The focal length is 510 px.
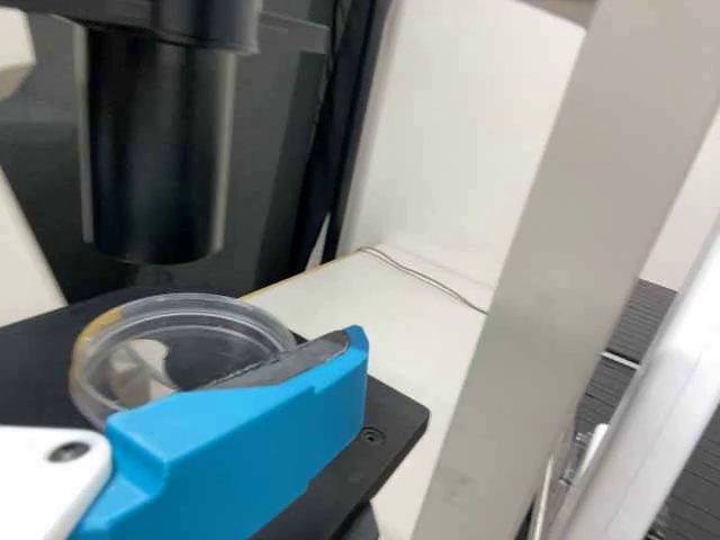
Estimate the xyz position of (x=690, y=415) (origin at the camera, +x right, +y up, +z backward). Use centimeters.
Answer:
(10.1, -4.5, -15.6)

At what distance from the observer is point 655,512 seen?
163 mm

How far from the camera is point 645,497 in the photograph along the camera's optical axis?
162 millimetres

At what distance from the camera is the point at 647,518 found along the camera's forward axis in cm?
16.3

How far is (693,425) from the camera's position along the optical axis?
15.6 cm

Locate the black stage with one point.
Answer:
(394, 430)

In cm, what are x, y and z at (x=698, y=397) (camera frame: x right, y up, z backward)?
(10.3, -3.9, -15.5)

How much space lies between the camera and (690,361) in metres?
0.16

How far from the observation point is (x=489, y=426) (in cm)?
12.7

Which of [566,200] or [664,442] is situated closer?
[566,200]

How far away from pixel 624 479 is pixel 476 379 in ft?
0.27

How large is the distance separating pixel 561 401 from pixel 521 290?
27 millimetres

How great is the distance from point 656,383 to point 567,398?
68mm

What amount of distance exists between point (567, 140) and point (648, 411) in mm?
109

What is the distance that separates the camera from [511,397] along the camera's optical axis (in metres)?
0.12

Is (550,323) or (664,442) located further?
(664,442)

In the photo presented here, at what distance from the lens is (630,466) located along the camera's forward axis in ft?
0.54
